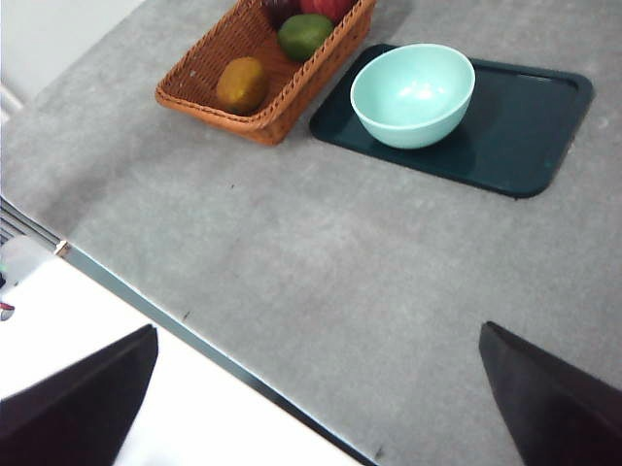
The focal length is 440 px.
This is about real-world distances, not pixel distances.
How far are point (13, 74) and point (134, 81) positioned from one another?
0.882m

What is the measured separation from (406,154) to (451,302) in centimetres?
16.8

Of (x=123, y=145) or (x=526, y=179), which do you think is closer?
(x=526, y=179)

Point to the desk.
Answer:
(321,292)

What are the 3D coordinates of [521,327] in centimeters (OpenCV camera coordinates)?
(15.6, 7.4, 34.0)

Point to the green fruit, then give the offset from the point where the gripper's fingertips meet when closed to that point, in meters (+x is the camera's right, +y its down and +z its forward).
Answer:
(304, 34), offset (-0.018, -0.269, 0.410)

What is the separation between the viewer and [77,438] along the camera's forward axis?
89 millimetres

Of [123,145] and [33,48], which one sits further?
[33,48]

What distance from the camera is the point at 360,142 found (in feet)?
1.595

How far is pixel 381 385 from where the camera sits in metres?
0.344

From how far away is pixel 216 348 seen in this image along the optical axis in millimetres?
402

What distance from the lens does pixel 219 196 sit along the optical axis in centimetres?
50.6

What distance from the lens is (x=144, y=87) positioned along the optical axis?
67.4 cm

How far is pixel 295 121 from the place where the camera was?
21.12 inches

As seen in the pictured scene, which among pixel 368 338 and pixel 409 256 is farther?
pixel 409 256

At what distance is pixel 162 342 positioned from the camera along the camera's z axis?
1.382ft

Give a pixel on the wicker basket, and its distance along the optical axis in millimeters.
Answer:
(208, 93), 595 millimeters

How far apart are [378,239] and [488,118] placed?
17.6cm

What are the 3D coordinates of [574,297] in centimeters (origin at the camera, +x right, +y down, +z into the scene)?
(19.8, 5.1, 34.1)
